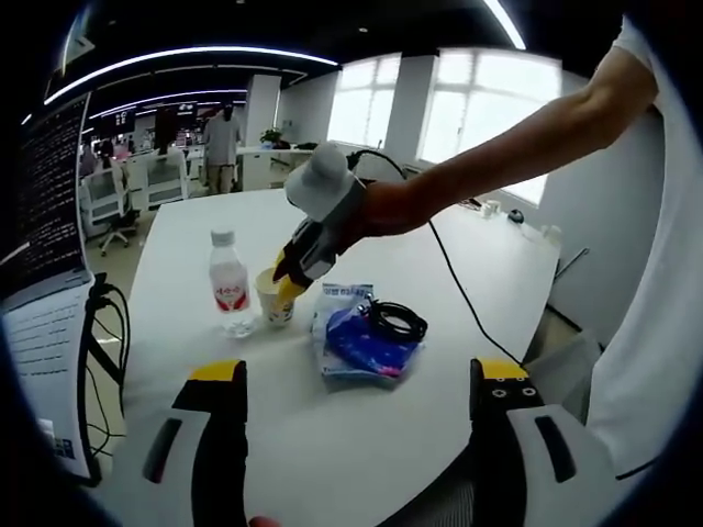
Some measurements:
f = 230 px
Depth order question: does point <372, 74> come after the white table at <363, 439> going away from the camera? Yes.
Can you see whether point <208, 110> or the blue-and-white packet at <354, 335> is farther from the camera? Point <208, 110>.
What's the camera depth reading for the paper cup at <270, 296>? Around 0.31 m.
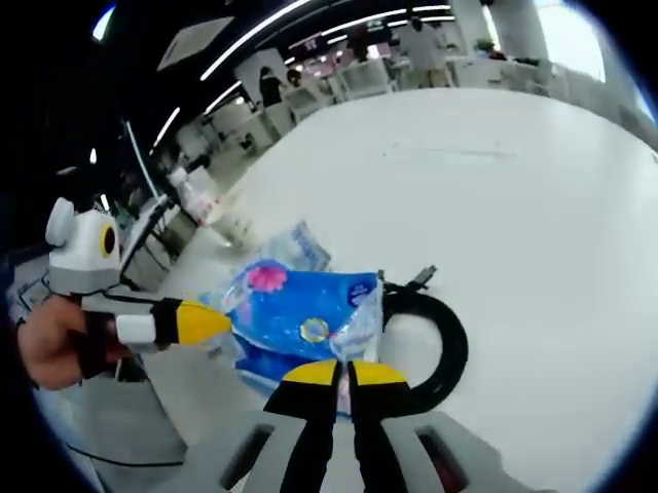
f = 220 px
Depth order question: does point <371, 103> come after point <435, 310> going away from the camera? Yes.
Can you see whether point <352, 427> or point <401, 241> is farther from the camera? Point <401, 241>.
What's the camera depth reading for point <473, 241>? Around 0.20 m.
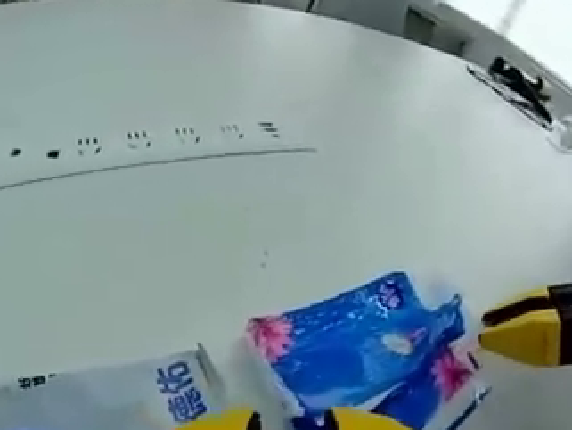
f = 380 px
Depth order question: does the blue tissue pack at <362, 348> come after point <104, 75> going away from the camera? No.
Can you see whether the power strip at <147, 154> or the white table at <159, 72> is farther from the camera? The white table.
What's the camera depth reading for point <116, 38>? Around 0.45 m.
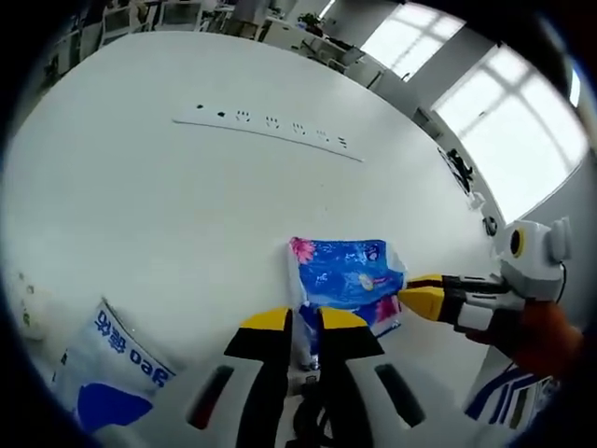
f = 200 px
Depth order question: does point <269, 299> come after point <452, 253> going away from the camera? No.
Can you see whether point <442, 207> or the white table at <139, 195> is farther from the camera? Point <442, 207>.
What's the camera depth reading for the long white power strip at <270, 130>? Around 0.24 m.
